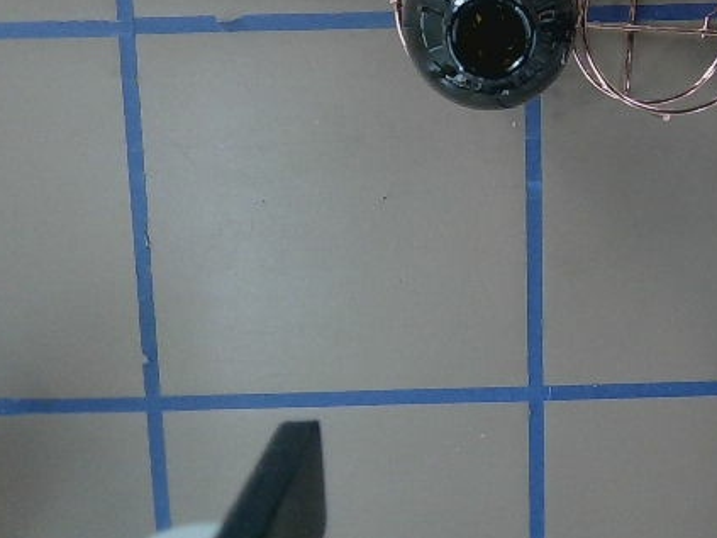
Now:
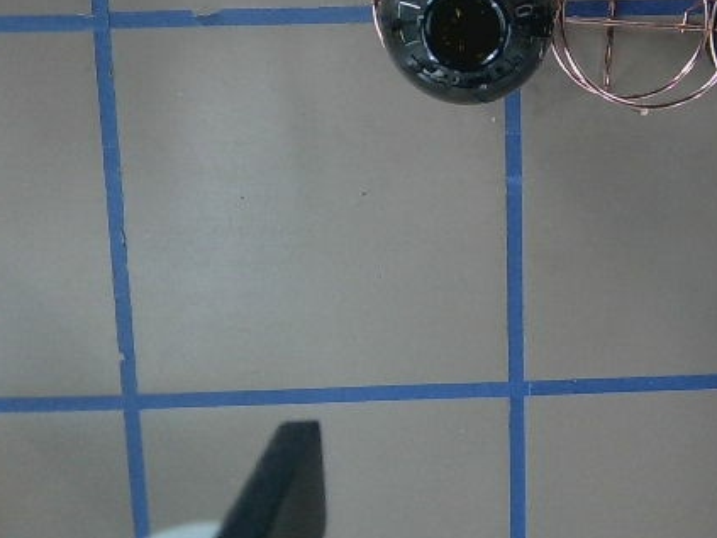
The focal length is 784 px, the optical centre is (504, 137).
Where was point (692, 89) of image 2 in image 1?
[714, 94]
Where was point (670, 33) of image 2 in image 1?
[691, 37]
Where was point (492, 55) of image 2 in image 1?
[517, 62]
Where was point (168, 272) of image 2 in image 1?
[191, 275]
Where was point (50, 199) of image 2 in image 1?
[75, 202]
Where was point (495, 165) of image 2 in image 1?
[516, 170]
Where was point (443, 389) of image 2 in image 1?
[462, 393]
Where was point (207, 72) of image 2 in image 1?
[231, 76]
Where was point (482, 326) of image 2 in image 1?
[502, 331]
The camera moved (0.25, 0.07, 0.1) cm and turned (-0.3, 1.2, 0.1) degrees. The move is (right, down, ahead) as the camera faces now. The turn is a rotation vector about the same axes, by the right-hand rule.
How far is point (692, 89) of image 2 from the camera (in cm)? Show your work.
Match in image 1: (714, 94)
Lens distortion: small
Without the rotation = (714, 94) rotated by (0.3, -1.2, -0.1) degrees = (696, 90)
Disparity in x = 696 - 692 = 4 px, too small to triangulate
Depth by eye ≈ 48.2 cm
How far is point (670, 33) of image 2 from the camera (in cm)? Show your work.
Match in image 1: (691, 37)
Lens distortion: small
Without the rotation = (691, 37) rotated by (0.3, -1.2, -0.1) degrees = (674, 33)
Disparity in x = 674 - 670 = 4 px, too small to triangulate
Depth by eye ≈ 47.8 cm
